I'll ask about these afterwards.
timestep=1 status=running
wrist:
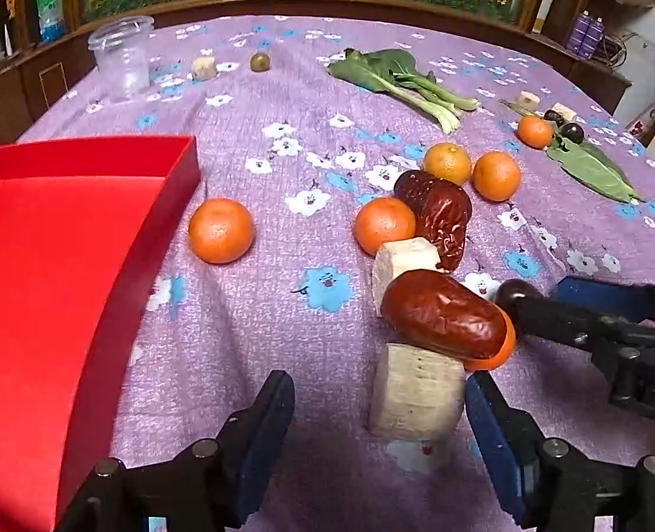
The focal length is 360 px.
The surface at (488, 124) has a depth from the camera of 30.8 centimeters.
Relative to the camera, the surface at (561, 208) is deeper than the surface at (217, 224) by 7.1 centimeters.
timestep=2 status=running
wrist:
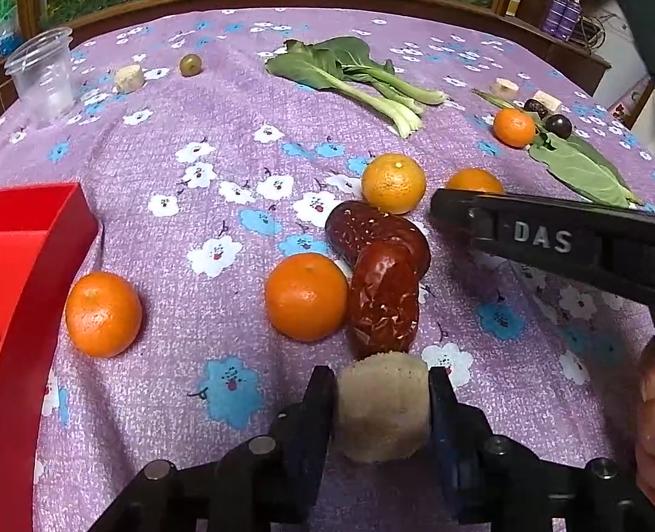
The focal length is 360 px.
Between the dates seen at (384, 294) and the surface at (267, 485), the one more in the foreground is the surface at (267, 485).
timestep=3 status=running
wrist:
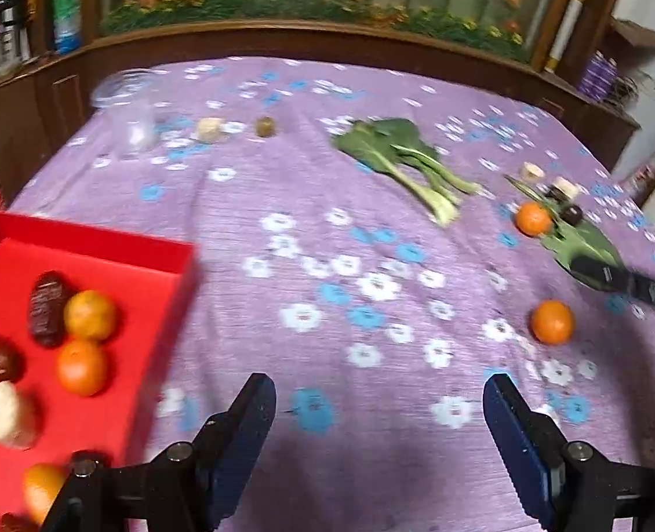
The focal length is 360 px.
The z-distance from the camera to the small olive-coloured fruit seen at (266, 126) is 38.1 centimeters.
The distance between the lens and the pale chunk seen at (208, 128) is 36.3 centimeters.
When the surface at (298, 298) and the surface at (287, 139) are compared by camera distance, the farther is the surface at (287, 139).
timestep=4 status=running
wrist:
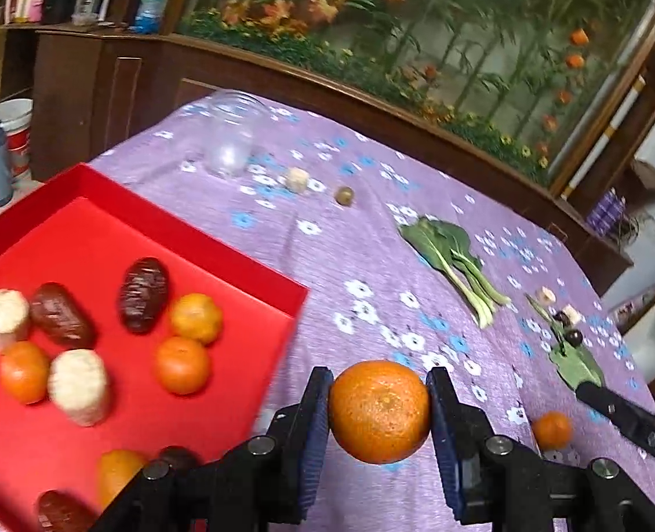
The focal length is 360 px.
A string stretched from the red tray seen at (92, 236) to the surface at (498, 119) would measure 150.5 centimeters.
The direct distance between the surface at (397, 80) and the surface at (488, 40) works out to 41.6 centimeters.
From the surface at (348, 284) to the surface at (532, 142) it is 142.7 centimeters.
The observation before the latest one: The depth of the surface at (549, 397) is 20.1 centimeters.
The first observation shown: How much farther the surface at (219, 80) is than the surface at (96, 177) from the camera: 12.5 centimeters.
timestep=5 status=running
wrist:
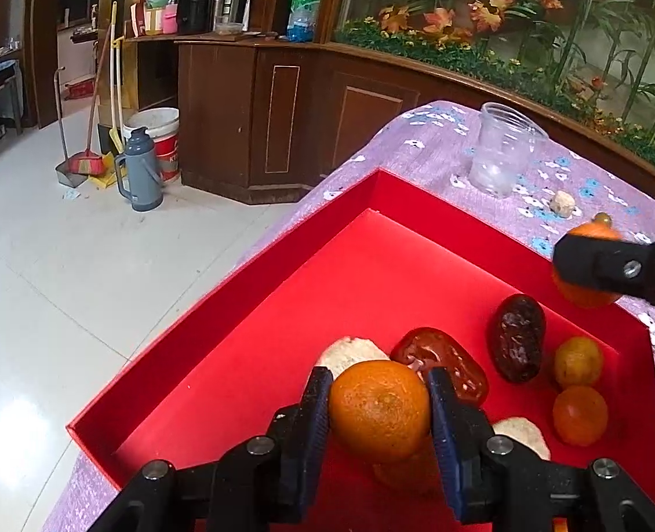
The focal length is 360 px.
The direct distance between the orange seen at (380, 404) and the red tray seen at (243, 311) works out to 9.2 centimeters.
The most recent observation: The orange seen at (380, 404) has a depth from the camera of 9.6 centimeters.
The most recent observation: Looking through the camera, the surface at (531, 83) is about 103.5 centimeters away.
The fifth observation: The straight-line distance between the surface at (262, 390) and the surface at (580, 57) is 145.3 centimeters.
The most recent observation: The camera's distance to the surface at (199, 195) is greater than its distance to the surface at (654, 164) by 70.3 centimeters.
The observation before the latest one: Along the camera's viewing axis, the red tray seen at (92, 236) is 24.2 centimeters out.
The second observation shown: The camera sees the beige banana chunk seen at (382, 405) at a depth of 9.6 centimeters.
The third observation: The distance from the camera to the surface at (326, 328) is 22.7 centimeters.
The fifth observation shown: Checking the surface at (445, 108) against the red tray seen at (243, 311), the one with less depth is the red tray seen at (243, 311).
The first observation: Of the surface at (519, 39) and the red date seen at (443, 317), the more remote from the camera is the surface at (519, 39).
